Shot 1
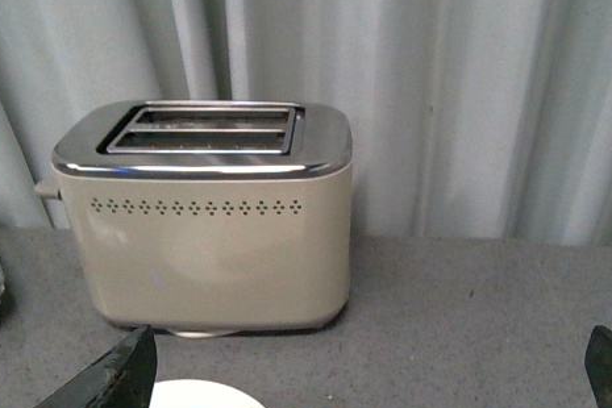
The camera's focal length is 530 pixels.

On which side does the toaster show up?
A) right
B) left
B
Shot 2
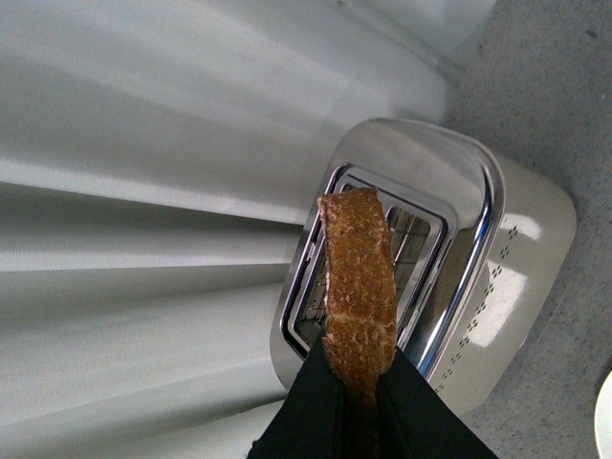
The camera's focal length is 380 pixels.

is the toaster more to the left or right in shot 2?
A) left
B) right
B
